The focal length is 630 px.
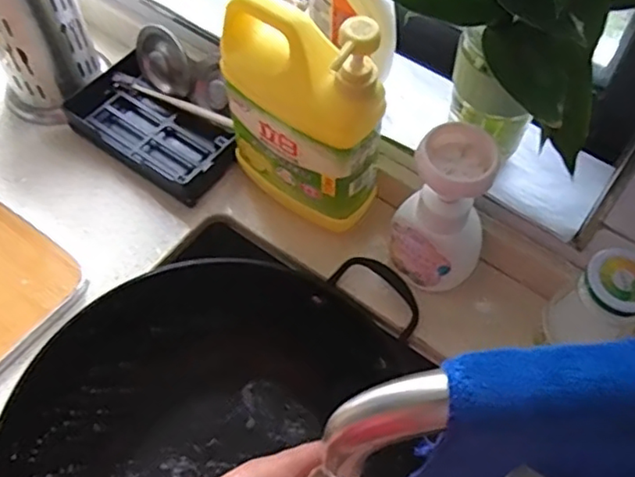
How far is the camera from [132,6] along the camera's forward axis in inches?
30.59

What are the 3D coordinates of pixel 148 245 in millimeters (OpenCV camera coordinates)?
(-168, 6, 640)

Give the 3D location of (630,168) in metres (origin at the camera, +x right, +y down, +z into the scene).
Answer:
(0.230, -0.051, 0.449)

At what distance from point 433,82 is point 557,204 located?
0.661 feet

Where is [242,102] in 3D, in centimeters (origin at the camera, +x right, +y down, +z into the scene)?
(-6.5, -12.0, 55.1)

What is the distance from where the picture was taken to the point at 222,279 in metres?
0.63

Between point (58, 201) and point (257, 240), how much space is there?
21.0 centimetres

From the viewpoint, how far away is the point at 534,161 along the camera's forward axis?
59.1 cm

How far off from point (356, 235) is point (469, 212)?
0.549ft

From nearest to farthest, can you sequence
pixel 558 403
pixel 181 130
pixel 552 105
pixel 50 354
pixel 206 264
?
pixel 558 403 < pixel 552 105 < pixel 50 354 < pixel 206 264 < pixel 181 130

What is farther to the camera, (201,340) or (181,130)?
(181,130)

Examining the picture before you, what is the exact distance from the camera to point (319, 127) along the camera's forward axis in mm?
508

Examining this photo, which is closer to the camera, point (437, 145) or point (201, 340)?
point (437, 145)

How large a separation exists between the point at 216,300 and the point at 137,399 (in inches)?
4.68

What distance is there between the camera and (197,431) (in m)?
0.63

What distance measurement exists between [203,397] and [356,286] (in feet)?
0.62

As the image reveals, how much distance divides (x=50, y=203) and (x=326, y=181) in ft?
1.00

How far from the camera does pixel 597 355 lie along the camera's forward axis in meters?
0.24

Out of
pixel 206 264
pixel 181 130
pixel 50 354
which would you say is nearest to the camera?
pixel 50 354

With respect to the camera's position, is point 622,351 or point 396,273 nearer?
point 622,351

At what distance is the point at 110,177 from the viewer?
68.2cm

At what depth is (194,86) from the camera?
0.71m

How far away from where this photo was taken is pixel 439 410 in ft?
0.80
